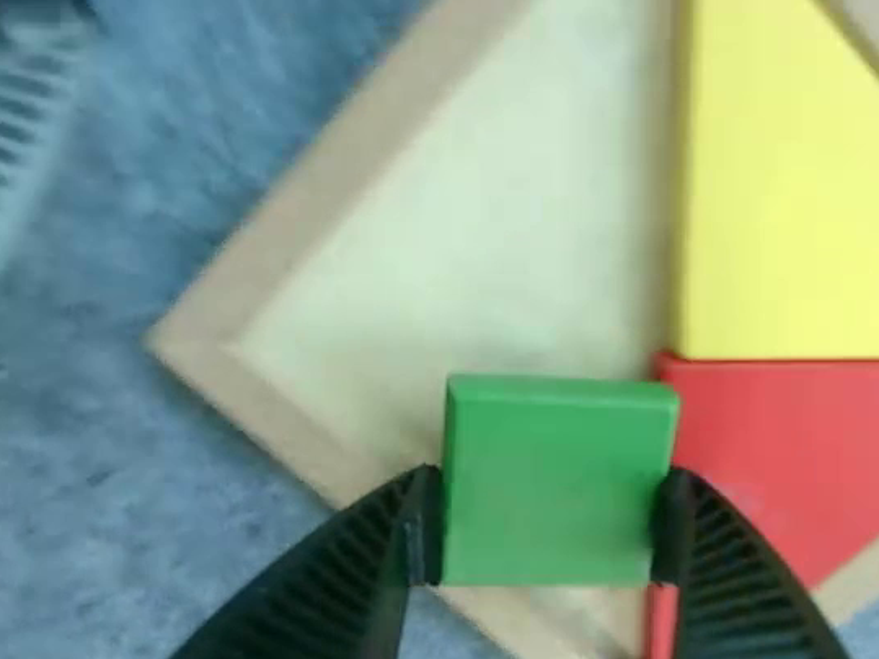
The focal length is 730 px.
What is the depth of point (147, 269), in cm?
12.4
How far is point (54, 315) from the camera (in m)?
0.126
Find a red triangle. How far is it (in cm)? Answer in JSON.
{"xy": [830, 449], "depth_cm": 12.1}
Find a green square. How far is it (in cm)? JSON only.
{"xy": [560, 473], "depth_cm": 11.1}
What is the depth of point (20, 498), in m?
0.135
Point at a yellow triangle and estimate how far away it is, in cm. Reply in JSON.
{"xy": [821, 188], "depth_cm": 11.1}
